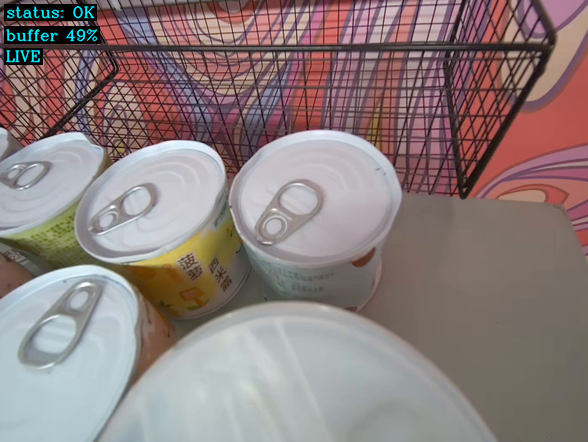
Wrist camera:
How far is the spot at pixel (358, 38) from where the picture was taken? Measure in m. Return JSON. {"answer_m": 0.305}
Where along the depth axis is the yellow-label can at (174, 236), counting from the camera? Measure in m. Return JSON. {"answer_m": 0.122}
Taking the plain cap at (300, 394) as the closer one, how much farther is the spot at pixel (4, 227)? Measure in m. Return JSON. {"answer_m": 0.066}
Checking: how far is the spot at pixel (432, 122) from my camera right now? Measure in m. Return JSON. {"answer_m": 0.353}
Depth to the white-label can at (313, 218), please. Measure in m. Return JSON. {"answer_m": 0.119}
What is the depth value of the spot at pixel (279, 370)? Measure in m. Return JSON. {"answer_m": 0.076}
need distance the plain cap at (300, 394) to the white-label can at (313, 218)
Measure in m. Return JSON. {"answer_m": 0.063}
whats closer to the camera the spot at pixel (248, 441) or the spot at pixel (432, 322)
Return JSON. {"answer": "spot at pixel (248, 441)"}
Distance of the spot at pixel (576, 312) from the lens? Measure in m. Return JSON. {"answer_m": 0.145}
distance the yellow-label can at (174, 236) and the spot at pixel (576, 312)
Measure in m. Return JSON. {"answer_m": 0.196}
